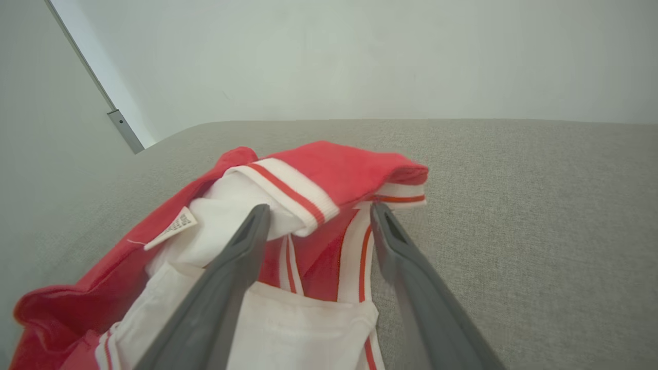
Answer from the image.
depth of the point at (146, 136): 42 inches.
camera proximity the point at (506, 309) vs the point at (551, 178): The point at (506, 309).
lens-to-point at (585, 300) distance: 5 inches.
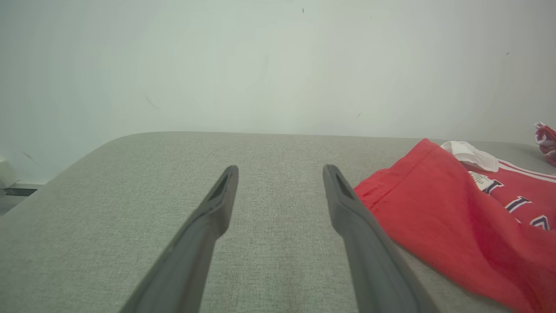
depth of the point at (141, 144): 16 inches.
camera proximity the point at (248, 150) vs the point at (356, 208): The point at (356, 208).
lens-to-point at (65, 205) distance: 10 inches.
